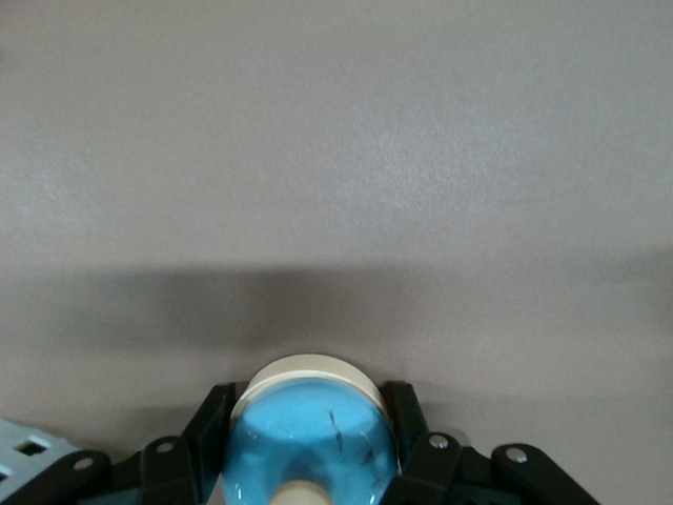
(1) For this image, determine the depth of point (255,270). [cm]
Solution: 15.3 centimetres.
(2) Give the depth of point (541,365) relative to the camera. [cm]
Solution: 15.4 centimetres.
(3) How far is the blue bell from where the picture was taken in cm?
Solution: 12.1 centimetres.
